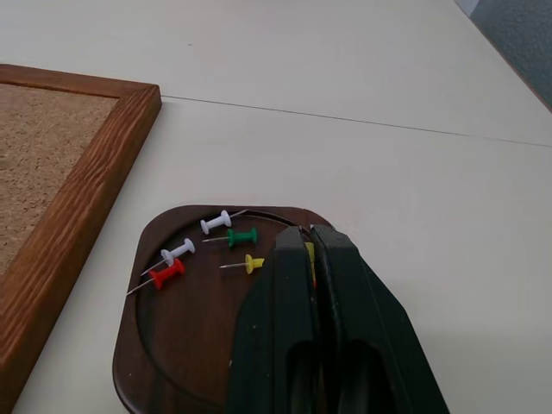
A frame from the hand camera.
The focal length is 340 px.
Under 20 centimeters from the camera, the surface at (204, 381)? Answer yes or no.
Yes
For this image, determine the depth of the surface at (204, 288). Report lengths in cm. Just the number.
13.4
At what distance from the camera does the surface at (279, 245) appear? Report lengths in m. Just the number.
0.081
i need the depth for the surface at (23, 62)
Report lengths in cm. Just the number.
23.3
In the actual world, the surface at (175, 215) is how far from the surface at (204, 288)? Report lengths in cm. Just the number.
3.8
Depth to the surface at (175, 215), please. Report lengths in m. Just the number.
0.153
